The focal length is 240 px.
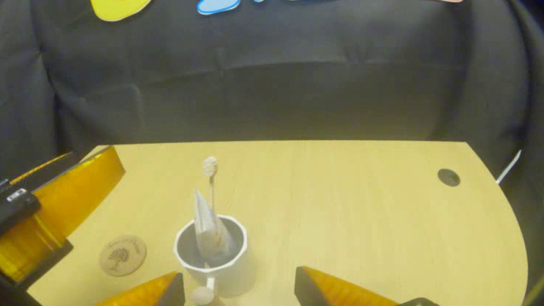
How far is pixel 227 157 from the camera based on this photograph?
1.728 ft

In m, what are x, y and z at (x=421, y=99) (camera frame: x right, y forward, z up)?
(0.365, 0.474, 0.148)

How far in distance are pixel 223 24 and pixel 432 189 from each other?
0.62 m

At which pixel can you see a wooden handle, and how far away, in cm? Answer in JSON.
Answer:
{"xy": [210, 303], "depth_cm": 15.3}

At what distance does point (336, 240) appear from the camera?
30.6 cm

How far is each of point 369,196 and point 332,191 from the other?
0.07 meters

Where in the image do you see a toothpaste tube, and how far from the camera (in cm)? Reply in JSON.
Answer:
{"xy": [204, 223], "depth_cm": 17.1}

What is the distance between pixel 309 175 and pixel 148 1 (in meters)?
0.70

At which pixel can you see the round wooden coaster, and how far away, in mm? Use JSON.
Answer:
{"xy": [122, 255], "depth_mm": 286}

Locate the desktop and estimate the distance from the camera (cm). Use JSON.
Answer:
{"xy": [363, 217], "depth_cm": 33.8}

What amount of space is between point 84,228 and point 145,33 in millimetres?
623

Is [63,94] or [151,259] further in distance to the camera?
[63,94]

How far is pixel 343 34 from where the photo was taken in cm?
45.4

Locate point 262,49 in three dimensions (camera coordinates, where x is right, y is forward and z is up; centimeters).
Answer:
(-1.4, 52.5, 28.4)

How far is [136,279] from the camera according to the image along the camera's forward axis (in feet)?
0.82

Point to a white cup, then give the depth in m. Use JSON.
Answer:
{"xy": [234, 266], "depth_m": 0.197}

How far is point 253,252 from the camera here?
0.30 m

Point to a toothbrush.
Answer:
(210, 172)

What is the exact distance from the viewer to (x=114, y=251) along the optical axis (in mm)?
292

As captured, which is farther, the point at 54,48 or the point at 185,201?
the point at 54,48

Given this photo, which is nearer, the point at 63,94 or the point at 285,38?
the point at 285,38

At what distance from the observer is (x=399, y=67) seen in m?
0.45

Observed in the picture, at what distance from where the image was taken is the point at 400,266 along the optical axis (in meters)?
0.25
